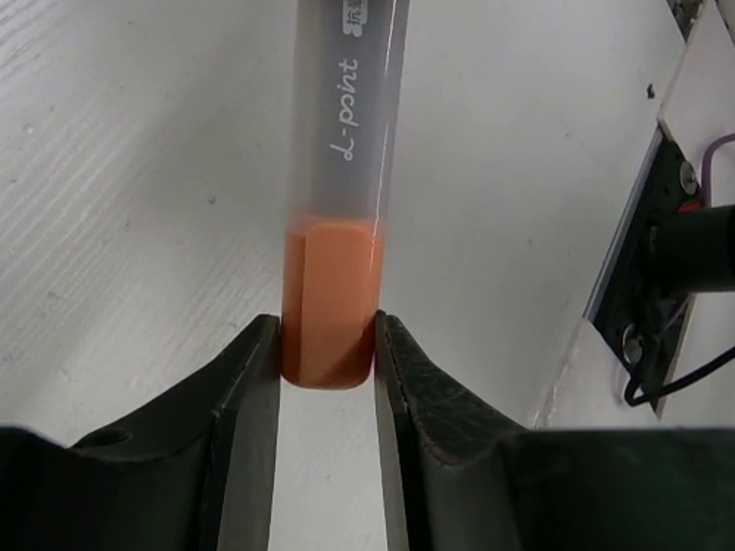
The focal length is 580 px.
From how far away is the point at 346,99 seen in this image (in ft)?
0.42

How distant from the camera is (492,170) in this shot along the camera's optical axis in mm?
340

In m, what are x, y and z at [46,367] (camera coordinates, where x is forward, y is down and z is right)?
(0.186, 0.030, -0.106)

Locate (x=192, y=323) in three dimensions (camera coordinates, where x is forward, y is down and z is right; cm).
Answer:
(21.9, 1.8, -6.7)

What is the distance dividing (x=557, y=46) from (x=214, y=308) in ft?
1.00

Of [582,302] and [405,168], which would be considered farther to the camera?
[582,302]

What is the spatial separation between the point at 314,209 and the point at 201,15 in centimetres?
14.2

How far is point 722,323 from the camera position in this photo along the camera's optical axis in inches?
20.83

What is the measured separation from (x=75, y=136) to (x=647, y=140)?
43.1 centimetres

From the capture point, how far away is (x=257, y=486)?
103 millimetres

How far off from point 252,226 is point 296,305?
111 mm

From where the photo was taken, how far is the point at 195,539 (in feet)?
0.21

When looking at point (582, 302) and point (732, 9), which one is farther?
point (732, 9)

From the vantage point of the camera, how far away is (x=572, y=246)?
0.39m

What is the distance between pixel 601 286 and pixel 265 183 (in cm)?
26.9

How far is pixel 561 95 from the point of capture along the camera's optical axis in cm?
39.1

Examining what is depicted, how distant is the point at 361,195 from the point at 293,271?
0.02 m

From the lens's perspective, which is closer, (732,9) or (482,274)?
(482,274)

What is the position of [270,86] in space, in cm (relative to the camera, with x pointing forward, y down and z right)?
(24.6, -8.2, -4.2)

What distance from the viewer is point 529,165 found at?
363 mm

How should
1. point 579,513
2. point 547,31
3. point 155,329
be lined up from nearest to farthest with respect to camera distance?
point 579,513 → point 155,329 → point 547,31

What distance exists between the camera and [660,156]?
0.47m

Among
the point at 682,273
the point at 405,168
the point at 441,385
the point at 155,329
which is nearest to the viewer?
the point at 441,385
